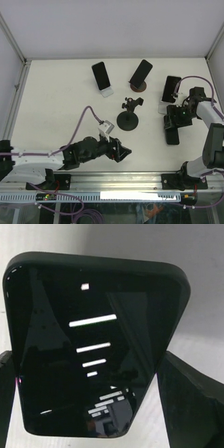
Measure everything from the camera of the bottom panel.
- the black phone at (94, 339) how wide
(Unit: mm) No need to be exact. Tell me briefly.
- About 70 mm across.
